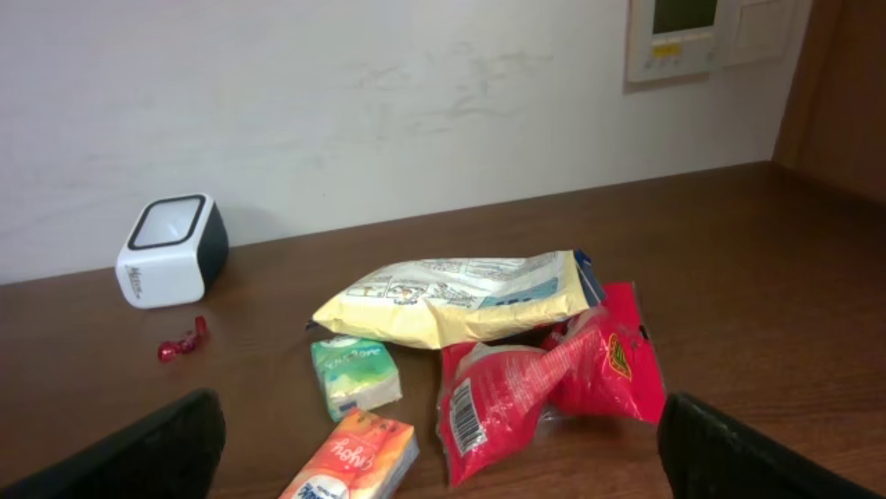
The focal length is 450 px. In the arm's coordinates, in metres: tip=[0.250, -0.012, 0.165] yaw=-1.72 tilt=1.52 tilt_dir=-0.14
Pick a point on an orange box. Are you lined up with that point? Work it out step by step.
Orange box: at (362, 462)
Where the gripper would land if lowered straight down: below the image
Offset right in the image ≈ -0.065 m
Offset up in the image ≈ 0.104 m
Image right, in the arm's axes = (cos(yaw), sin(yaw)) = (cos(-1.72), sin(-1.72)) = (-0.149, -0.989)
Image up, in the arm's axes = (-sin(yaw), cos(yaw)) = (0.989, -0.149)
Move = offset right × image right + offset up × image up = -0.065 × (-0.149, -0.989) + 0.104 × (0.989, -0.149) = (0.113, 0.049) m
Goal = tip + move = (0.250, -0.012) + (0.113, 0.049) = (0.363, 0.037) m
Length of the move = √(0.113² + 0.049²) = 0.123 m
Lined up (within 0.02 m)? 0.123 ≥ 0.02, so no
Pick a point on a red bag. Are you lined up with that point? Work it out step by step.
Red bag: at (613, 387)
Where the gripper would land if lowered straight down: below the image
Offset right in the image ≈ 0.083 m
Offset up in the image ≈ 0.121 m
Image right, in the arm's axes = (cos(yaw), sin(yaw)) = (cos(-1.72), sin(-1.72)) = (-0.149, -0.989)
Image up, in the arm's axes = (-sin(yaw), cos(yaw)) = (0.989, -0.149)
Move = offset right × image right + offset up × image up = 0.083 × (-0.149, -0.989) + 0.121 × (0.989, -0.149) = (0.107, -0.100) m
Goal = tip + move = (0.250, -0.012) + (0.107, -0.100) = (0.357, -0.112) m
Length of the move = √(0.107² + (-0.100)²) = 0.146 m
Lined up (within 0.02 m)? 0.146 ≥ 0.02, so no
